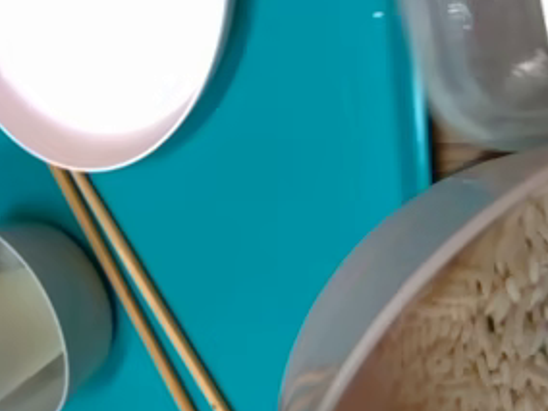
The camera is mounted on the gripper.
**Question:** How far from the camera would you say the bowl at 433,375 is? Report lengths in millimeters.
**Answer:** 108 mm

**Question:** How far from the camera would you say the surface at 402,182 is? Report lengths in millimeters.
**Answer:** 251 mm

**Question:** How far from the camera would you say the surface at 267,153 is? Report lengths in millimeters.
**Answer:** 280 mm

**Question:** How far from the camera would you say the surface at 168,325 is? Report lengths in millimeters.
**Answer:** 331 mm

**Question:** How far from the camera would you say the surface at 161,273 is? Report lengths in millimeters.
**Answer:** 330 mm

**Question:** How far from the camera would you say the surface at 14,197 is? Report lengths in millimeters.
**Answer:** 376 mm

